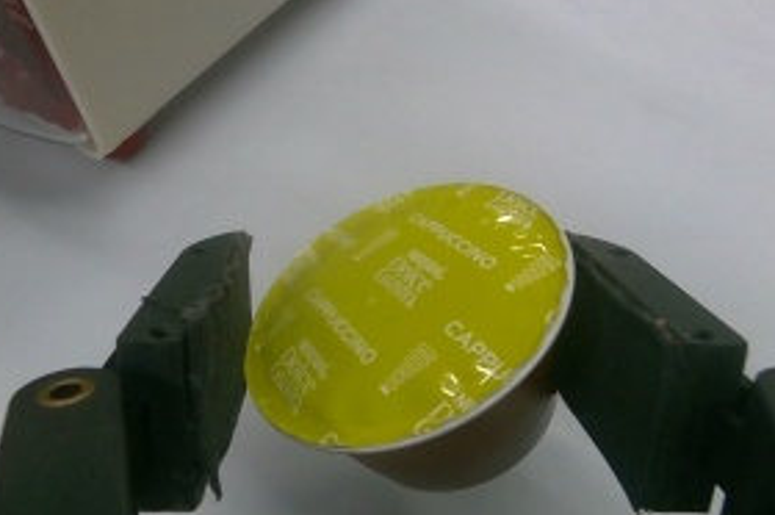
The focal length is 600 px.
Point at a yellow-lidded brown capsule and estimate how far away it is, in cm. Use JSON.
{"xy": [413, 319], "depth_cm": 8.3}
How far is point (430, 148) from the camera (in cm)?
17.9
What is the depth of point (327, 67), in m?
0.197
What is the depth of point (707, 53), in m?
0.201
